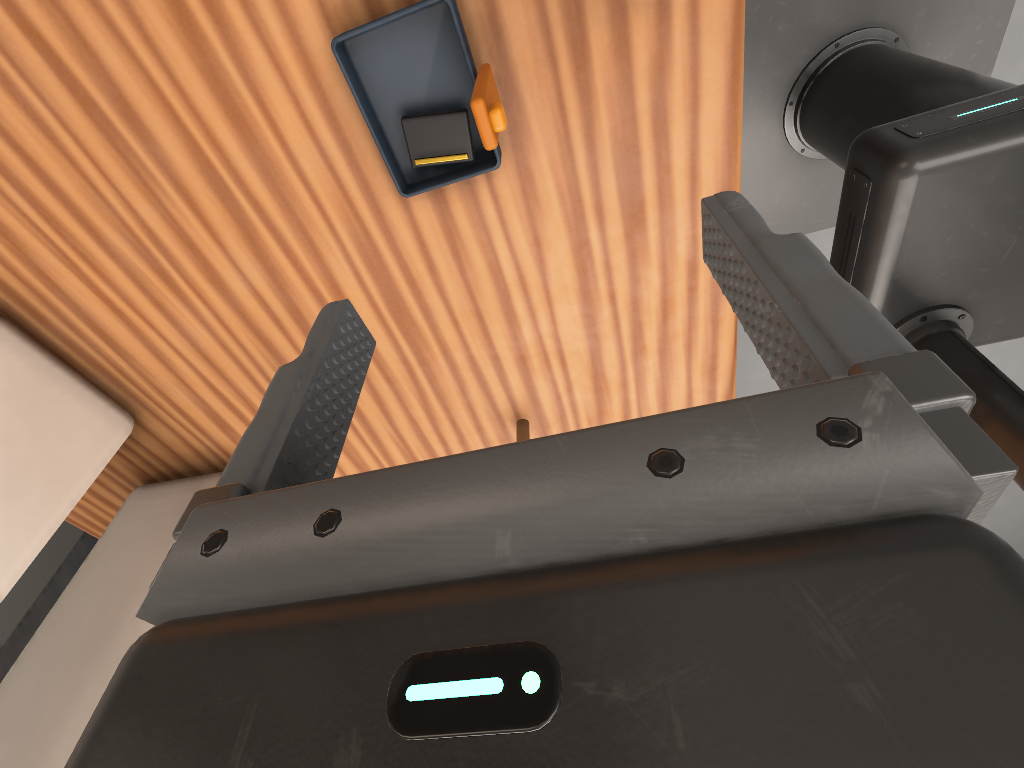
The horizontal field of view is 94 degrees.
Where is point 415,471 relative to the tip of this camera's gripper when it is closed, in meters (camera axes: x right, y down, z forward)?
(-0.018, 0.047, -0.077)

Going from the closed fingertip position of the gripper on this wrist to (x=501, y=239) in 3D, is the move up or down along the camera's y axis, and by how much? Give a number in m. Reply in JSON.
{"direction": "up", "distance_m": 0.092}

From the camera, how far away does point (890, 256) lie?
1.493 ft

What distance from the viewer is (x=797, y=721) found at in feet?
0.13

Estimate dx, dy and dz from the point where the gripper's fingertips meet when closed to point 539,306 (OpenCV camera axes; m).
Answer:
(0.024, -0.041, 0.308)

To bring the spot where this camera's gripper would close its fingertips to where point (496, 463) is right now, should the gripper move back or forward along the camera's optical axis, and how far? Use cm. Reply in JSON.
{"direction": "back", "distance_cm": 8.0}

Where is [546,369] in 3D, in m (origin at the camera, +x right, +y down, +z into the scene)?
(0.037, -0.016, 0.515)

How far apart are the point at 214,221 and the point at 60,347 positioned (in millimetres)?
259

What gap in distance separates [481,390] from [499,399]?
2.5cm

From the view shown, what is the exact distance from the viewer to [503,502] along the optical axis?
0.214ft

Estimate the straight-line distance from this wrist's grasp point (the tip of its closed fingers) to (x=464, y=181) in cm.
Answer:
26.3

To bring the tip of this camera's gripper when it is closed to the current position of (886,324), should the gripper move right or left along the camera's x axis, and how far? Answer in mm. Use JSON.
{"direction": "right", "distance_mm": 63}

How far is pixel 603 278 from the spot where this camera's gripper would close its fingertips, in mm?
304

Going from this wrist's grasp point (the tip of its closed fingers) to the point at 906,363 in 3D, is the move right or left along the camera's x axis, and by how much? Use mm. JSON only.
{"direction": "right", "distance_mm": 60}

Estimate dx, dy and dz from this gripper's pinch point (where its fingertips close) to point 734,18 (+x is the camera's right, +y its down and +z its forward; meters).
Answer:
(0.141, -0.203, 0.156)

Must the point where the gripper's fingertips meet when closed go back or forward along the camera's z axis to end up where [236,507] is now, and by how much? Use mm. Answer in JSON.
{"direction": "back", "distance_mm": 70}

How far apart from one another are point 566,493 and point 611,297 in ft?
1.34

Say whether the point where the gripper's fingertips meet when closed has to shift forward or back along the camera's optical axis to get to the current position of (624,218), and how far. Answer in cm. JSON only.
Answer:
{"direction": "forward", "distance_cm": 24.7}

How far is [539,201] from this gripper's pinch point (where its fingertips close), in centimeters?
26.5

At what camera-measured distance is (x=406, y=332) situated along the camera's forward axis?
0.48 m
